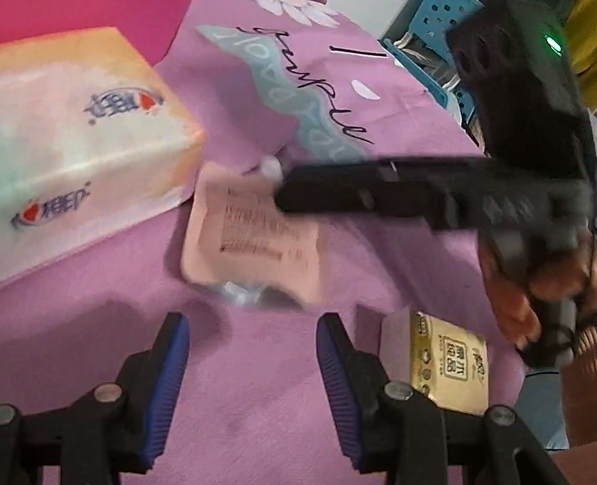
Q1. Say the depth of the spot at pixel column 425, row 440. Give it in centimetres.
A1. 6.1 cm.

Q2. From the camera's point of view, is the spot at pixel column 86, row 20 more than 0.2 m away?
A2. No.

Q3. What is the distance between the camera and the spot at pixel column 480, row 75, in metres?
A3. 0.168 m.

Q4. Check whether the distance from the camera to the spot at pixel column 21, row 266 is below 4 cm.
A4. No.

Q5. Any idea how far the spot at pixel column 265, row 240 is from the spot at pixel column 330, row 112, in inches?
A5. 6.1 in.

